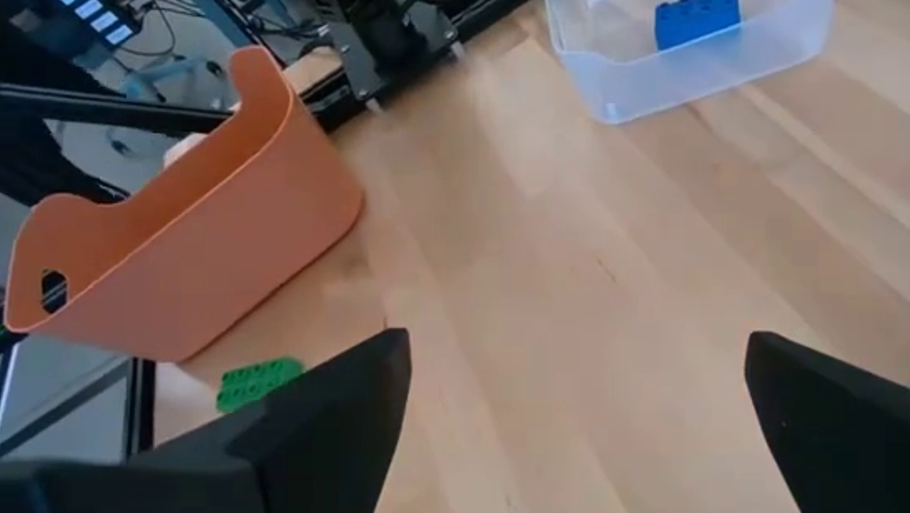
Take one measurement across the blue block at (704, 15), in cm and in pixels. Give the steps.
Physical size ~ 6.4 cm
Endpoints: (654, 29), (737, 6)
Apparent size = sqrt((737 - 654)**2 + (29 - 6)**2) = 86 px
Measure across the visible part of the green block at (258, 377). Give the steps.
Physical size ~ 7.0 cm
Endpoints: (217, 397), (297, 360)
Apparent size = sqrt((297 - 217)**2 + (397 - 360)**2) = 88 px
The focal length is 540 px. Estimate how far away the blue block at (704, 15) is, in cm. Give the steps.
Distance = focal length * physical size / apparent size = 540 * 6.4 / 86 = 40.2 cm
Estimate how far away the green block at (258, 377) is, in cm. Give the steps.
Distance = focal length * physical size / apparent size = 540 * 7.0 / 88 = 43.0 cm
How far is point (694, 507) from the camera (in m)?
0.272
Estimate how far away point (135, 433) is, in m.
0.453
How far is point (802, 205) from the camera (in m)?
0.334
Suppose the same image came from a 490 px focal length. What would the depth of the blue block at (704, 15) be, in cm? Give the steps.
Distance = focal length * physical size / apparent size = 490 * 6.4 / 86 = 36.5 cm
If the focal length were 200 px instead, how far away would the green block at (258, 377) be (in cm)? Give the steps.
Distance = focal length * physical size / apparent size = 200 * 7.0 / 88 = 15.9 cm
